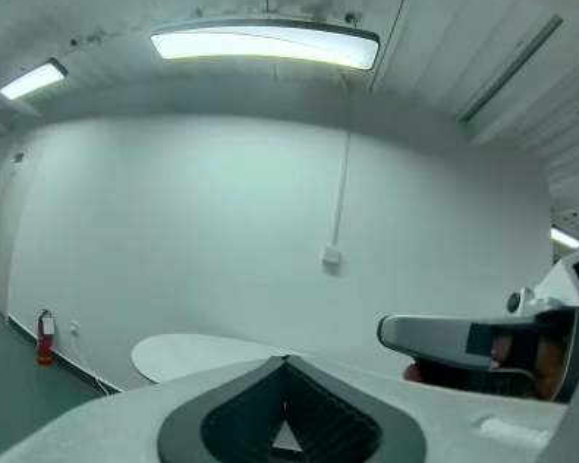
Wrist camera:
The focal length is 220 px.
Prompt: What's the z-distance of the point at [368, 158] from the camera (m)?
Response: 1.392

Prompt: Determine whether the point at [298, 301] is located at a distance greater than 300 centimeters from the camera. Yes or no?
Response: No

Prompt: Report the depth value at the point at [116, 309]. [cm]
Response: 124.8

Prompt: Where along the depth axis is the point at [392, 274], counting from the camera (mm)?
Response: 1238

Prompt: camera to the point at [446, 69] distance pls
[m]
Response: 1.142

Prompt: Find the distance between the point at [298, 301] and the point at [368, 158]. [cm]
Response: 101.6

